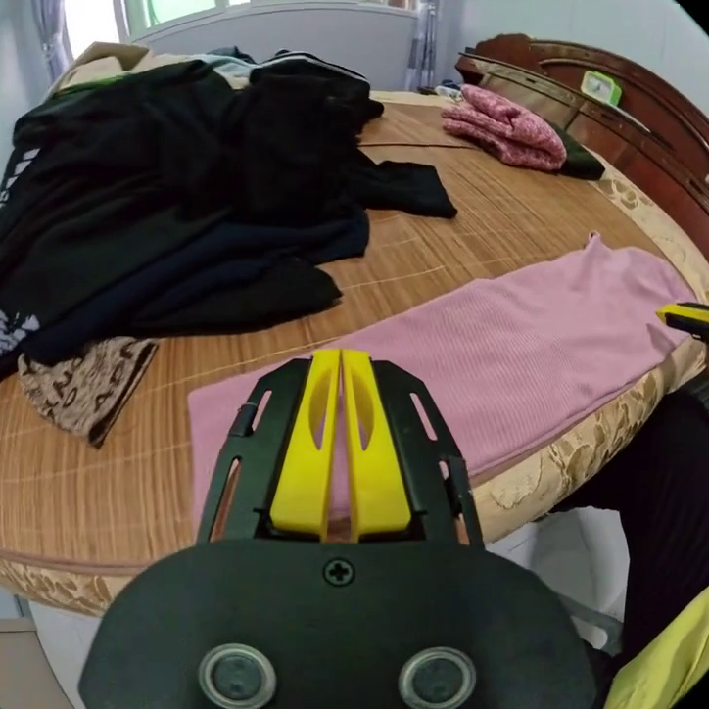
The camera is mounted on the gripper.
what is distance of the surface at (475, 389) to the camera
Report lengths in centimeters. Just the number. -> 32.0
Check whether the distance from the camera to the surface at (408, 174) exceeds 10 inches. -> yes
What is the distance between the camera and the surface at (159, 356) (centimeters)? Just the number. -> 35.9
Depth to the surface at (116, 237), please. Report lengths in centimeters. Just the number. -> 31.0
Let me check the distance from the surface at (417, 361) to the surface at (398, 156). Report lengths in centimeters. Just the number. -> 76.4
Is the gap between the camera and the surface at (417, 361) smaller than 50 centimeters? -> yes
